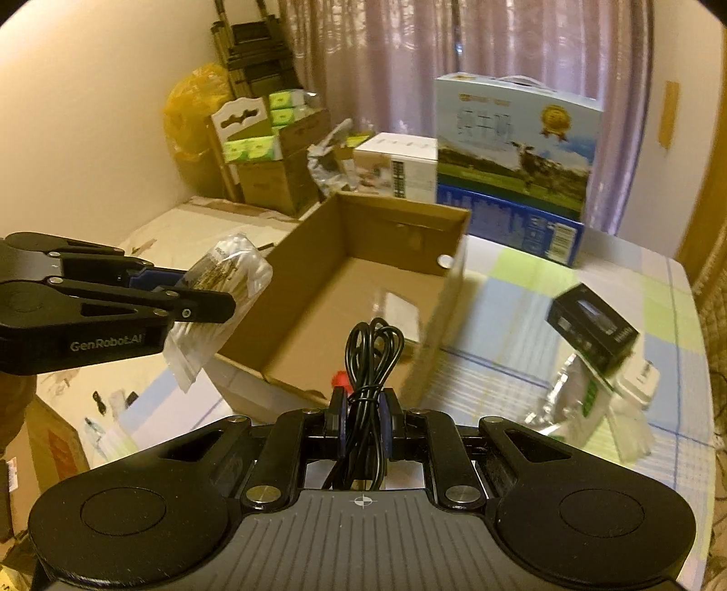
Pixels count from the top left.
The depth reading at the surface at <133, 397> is 72 cm.
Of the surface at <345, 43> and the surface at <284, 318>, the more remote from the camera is the surface at <345, 43>.
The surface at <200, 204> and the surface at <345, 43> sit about 114 cm from each other.
